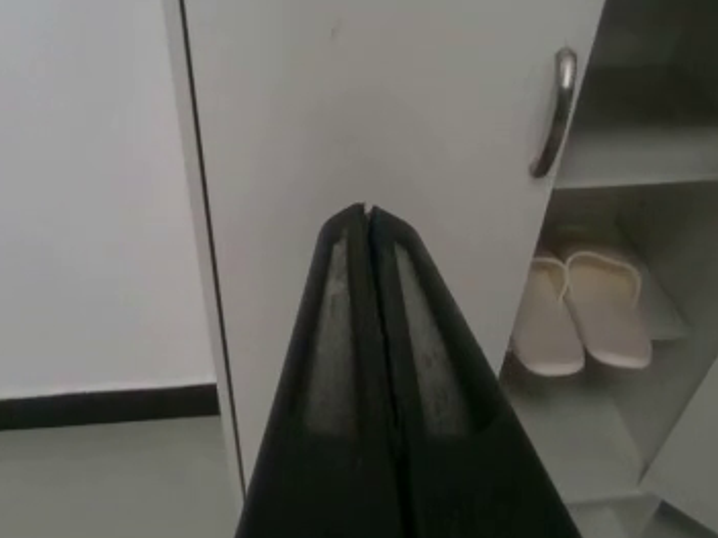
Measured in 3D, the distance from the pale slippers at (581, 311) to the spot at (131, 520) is 0.607m.
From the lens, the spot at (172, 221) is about 0.739m away.
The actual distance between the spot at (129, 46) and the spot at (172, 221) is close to 0.206m.
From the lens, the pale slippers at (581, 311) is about 0.694m away.
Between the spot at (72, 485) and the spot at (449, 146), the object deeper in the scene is the spot at (72, 485).
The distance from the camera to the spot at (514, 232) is 0.470m.
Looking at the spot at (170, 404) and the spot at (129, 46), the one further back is the spot at (170, 404).
